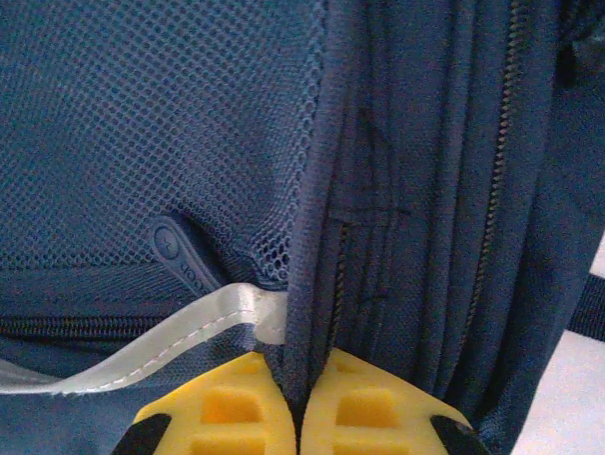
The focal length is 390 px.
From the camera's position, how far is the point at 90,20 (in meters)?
0.083

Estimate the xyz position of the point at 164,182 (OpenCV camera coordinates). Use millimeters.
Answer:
(-32, -10, 90)

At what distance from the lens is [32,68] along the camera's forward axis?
89 millimetres

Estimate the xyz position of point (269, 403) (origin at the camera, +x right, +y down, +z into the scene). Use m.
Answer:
(-0.006, 0.030, 0.067)

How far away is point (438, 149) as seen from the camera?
9.5 cm

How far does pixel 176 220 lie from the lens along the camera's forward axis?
8.8 centimetres

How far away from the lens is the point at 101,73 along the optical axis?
85mm

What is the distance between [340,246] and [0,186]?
0.289ft

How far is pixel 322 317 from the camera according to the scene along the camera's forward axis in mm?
77

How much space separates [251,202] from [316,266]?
2.3cm

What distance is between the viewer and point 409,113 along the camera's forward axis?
9.1 cm

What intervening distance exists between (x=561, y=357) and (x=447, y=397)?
0.207 ft

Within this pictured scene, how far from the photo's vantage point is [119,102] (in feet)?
0.283

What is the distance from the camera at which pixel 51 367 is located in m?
0.106

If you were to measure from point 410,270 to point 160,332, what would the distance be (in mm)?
63

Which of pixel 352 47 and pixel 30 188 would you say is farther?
pixel 30 188

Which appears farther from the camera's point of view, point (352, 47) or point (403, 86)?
point (403, 86)

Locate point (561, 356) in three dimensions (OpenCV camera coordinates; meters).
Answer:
(0.099, 0.049, 0.151)

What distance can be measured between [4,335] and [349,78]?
0.113 meters

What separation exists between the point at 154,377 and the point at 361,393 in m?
0.057

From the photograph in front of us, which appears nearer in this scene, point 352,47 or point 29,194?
point 352,47
